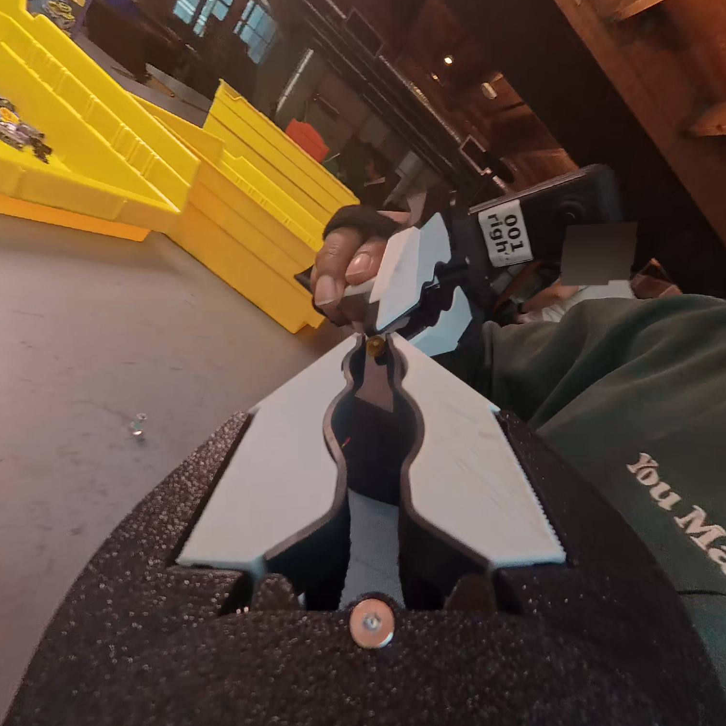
the small round yellow-brown peg at pixel column 374, row 344 distance from viewpoint - 0.145 m
lens-to-grey counter at pixel column 71, row 366 distance - 0.239 m
lens-to-point at column 473, row 697 distance - 0.043 m
viewer distance to the point at column 686, row 233 - 3.873 m
less depth (the point at column 322, row 542 vs the point at column 407, row 396) - The point at column 322, row 542
straight-line distance the point at column 609, row 567 to the grey counter at pixel column 71, row 366 - 0.279 m
the point at column 609, row 567 camera distance - 0.059 m
Euclidean the point at column 322, row 542–the small round yellow-brown peg at pixel column 374, row 344 - 0.087 m
